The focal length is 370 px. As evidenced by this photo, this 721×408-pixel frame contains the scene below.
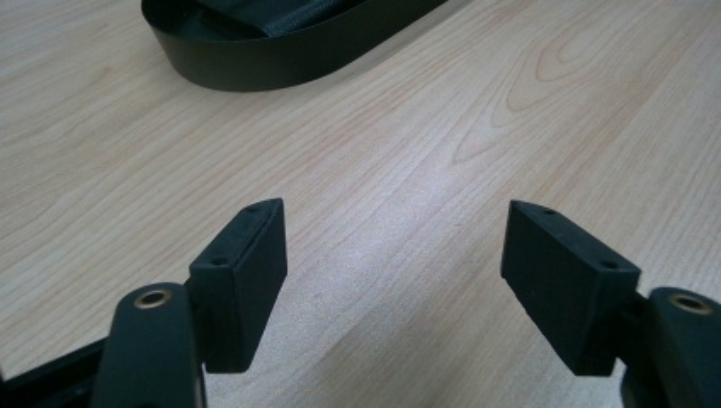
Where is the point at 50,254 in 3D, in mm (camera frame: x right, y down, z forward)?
(-133, 21, 157)

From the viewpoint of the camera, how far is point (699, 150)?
0.520ft

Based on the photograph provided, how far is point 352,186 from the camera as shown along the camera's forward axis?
164mm

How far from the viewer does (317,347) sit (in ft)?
0.41

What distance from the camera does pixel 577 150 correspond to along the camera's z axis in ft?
0.54

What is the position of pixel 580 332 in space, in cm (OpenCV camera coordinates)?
(4.2, 2.5, 7.1)

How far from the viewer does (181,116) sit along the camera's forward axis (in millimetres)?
204

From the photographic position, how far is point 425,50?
22.0 cm

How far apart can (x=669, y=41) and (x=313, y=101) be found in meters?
0.20

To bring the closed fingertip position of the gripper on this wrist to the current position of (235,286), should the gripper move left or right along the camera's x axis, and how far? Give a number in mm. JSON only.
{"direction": "left", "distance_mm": 33}

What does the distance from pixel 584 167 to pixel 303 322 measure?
133 mm

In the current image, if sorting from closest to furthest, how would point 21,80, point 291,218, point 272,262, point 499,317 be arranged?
point 272,262, point 499,317, point 291,218, point 21,80

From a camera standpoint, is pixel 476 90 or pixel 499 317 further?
pixel 476 90

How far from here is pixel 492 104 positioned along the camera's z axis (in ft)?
0.61

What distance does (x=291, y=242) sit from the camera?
0.15 metres

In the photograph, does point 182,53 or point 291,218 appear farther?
point 182,53

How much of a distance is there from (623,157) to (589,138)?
1.6cm

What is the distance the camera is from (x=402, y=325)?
0.13m

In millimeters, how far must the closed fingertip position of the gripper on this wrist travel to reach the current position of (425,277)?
33

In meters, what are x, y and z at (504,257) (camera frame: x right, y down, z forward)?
(0.039, 0.014, 0.100)

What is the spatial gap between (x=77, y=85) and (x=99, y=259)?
14.4 centimetres

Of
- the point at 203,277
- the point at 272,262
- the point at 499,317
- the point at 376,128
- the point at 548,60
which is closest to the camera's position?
the point at 203,277

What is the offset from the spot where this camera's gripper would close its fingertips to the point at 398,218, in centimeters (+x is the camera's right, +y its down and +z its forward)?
(0.6, -0.2, 3.9)

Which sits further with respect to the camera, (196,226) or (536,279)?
(196,226)

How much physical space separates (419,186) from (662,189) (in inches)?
3.85

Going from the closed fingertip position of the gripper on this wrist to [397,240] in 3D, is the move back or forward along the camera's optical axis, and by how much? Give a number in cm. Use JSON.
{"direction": "forward", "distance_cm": 3.3}

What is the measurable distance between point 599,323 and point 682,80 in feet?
0.61
